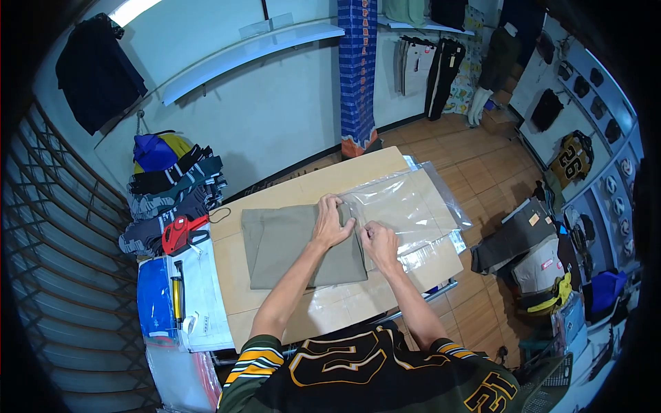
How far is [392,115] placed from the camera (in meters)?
1.857

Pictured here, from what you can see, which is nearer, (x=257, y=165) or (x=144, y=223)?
(x=144, y=223)

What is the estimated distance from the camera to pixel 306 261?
1.695 feet

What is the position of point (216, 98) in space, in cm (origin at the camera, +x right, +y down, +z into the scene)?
(-78.8, -80.8, 120.0)

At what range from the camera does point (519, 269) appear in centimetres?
105.9

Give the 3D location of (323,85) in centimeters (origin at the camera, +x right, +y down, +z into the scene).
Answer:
(-2.7, -102.2, 148.7)

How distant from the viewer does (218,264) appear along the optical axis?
62.0 centimetres

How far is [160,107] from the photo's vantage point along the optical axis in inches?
39.84

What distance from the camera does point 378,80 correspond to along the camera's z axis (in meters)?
1.579

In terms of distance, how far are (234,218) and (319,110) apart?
1.332 meters

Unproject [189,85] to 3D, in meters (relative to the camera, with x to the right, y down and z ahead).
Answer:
(-0.850, -0.783, 0.931)

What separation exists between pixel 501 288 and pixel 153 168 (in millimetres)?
2830

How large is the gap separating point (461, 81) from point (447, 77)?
53.9 cm

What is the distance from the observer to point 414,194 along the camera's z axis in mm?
661

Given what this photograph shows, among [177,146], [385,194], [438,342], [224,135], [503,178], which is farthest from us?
[503,178]

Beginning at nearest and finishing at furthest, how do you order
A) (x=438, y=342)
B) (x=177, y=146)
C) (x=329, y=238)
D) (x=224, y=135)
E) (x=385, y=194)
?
1. (x=438, y=342)
2. (x=329, y=238)
3. (x=385, y=194)
4. (x=177, y=146)
5. (x=224, y=135)

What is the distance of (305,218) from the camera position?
0.627 m

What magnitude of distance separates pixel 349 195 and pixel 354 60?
1065 mm

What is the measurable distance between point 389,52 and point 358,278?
6.170 ft

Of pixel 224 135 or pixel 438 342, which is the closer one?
pixel 438 342

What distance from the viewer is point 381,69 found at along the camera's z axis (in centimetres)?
152.0

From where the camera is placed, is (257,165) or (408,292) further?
(257,165)

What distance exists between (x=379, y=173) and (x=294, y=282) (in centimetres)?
46.7
